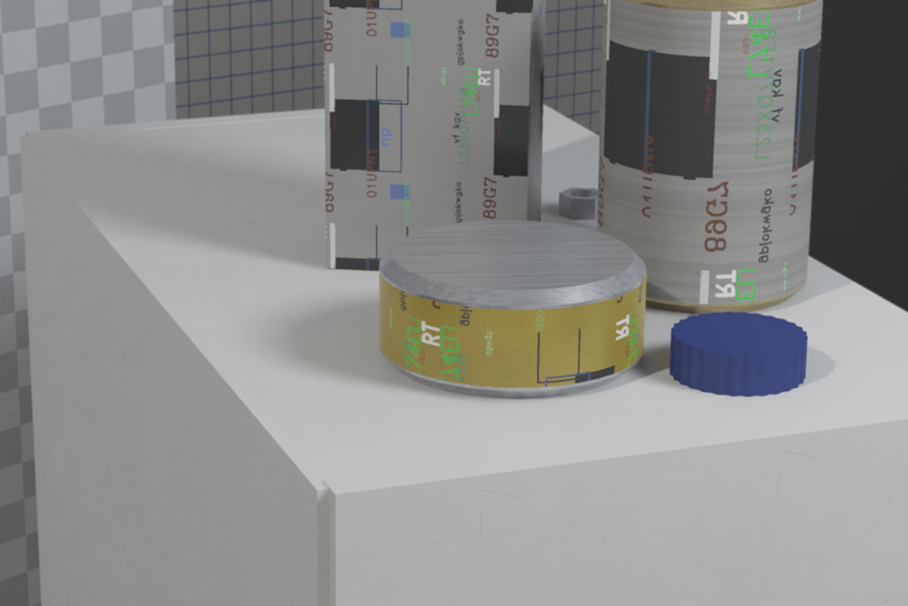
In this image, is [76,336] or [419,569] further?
[76,336]

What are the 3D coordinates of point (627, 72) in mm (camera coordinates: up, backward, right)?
(77, -823, 58)

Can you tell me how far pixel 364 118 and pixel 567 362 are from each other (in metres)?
0.154

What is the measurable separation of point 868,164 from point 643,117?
4.020 ft

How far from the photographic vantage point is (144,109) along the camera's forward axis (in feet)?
4.425

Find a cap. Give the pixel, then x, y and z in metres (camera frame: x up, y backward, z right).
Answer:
[738, 354], at (-0.016, -0.756, 0.087)

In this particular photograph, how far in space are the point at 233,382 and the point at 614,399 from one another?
0.389 ft

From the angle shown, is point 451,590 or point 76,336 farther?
point 76,336

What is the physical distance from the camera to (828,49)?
1.935m

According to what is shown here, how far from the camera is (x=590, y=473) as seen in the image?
0.707 m

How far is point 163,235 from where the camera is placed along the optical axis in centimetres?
92.2

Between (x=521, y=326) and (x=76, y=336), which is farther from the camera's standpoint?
(x=76, y=336)

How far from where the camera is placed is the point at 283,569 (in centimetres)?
72.6

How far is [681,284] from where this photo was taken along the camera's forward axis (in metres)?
0.831

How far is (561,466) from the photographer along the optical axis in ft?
2.307

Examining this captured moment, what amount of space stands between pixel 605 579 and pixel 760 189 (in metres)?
0.168

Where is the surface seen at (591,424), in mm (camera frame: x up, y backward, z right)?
(-36, -735, 41)

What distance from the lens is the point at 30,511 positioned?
1352 mm
